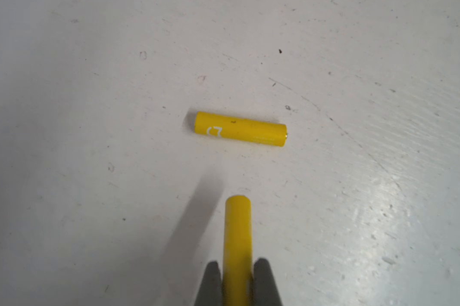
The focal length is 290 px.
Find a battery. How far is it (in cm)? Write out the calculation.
Location: (214, 125)
Edge pixels: (194, 122), (286, 136)
Size in the image = √((286 - 194)² + (136 - 122)²) = 93 px
Actual size ≈ 4.2 cm
Distance from the camera = focal length · actual size / size in the image = 290 · 4.2 / 93 = 13.1 cm
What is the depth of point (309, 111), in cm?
14.5
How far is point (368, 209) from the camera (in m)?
0.14
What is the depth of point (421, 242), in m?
0.13
